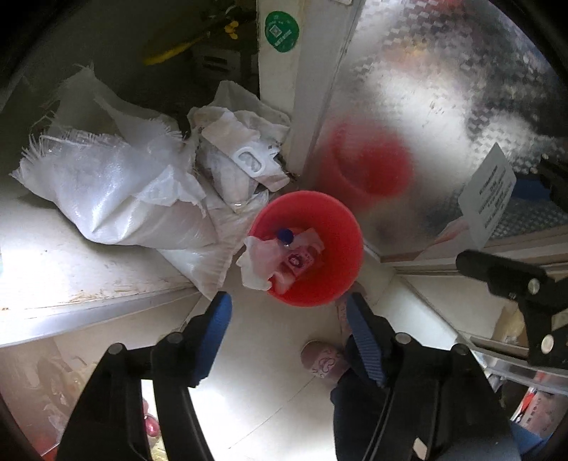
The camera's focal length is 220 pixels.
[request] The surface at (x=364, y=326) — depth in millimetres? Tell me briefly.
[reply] About 79 millimeters from the camera.
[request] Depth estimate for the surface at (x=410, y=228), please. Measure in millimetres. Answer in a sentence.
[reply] It's 324 millimeters away.
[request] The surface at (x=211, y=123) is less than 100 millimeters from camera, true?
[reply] No.
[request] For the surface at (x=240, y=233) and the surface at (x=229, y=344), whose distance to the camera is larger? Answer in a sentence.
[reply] I think the surface at (x=229, y=344).
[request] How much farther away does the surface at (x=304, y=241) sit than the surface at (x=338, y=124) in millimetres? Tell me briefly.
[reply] 335 millimeters.
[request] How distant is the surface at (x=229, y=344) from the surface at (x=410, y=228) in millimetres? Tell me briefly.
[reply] About 570 millimeters.
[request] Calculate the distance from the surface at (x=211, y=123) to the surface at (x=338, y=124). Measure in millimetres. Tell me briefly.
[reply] Close to 178 millimeters.
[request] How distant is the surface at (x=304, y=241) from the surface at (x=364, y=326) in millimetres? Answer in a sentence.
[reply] It comes to 499 millimeters.
